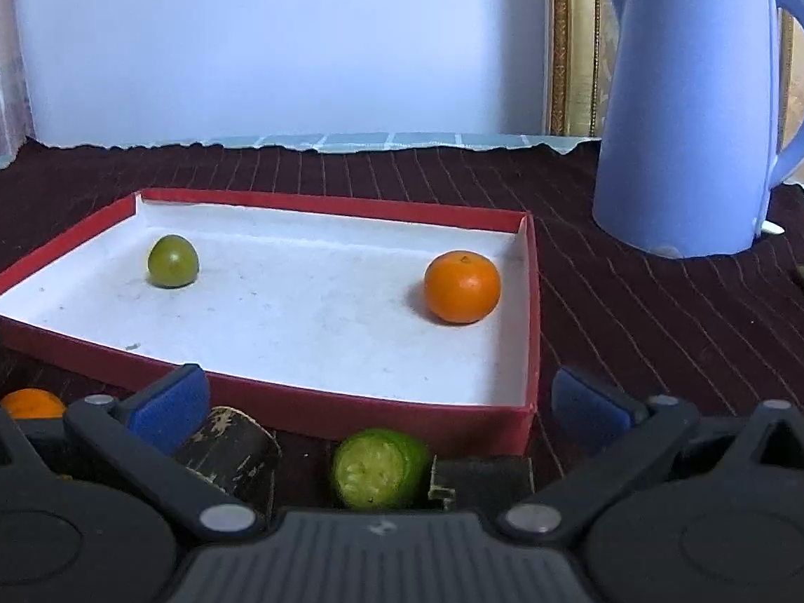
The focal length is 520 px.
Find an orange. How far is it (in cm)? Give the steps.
Position in the image: (461, 287)
Endpoints: (423, 288), (500, 288)
Size in pixels = 500 - 423 = 77 px
Physical size ≈ 4.2 cm
Distance from the camera = focal length × physical size / size in pixels = 520 × 4.2 / 77 = 28.4 cm
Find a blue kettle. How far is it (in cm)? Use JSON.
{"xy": [700, 104], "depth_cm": 31.1}
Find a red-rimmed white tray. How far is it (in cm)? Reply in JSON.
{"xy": [287, 402], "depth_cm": 19.7}
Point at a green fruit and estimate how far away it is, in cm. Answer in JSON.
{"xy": [173, 262], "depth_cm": 31.9}
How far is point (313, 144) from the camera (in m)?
0.681
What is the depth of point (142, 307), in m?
0.307
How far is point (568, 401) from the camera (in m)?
0.110
